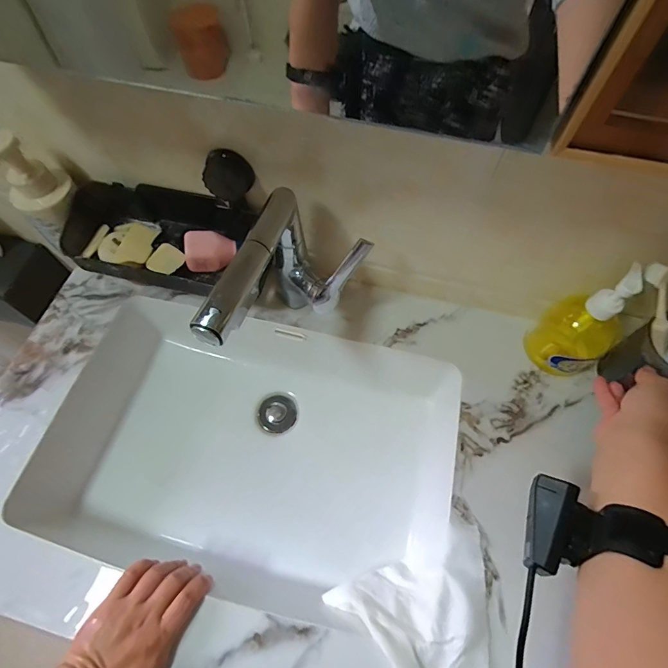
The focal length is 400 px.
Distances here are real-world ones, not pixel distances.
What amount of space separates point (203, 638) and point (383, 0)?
0.891m

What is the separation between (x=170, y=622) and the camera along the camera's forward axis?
40.1 cm

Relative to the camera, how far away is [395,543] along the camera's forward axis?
53.3cm

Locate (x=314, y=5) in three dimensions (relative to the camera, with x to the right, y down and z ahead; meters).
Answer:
(-0.030, -0.500, 0.607)

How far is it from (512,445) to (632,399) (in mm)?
164

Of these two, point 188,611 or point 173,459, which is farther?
point 173,459

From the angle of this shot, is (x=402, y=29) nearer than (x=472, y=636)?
No

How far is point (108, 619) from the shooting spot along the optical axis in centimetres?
39.6

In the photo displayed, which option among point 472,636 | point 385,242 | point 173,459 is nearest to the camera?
point 472,636

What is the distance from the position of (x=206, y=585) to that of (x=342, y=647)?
156 millimetres

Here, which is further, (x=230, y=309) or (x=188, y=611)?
(x=188, y=611)

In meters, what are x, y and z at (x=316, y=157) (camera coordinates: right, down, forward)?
(-0.020, -0.207, 0.468)

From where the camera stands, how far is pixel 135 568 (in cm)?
42.4

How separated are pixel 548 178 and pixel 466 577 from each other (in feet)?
1.445

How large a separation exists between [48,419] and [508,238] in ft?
2.095

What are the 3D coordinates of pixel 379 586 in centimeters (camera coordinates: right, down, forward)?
(5.3, 29.4, 46.5)

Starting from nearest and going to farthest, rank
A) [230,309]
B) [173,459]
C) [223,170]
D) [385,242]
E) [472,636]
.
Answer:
1. [230,309]
2. [472,636]
3. [223,170]
4. [385,242]
5. [173,459]

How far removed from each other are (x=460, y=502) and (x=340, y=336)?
0.851ft

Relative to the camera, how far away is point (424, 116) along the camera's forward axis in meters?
0.780

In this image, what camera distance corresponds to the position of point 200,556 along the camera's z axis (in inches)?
20.44

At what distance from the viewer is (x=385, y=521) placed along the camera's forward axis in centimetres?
55.3

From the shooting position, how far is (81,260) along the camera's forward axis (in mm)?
514

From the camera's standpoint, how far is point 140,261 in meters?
0.514
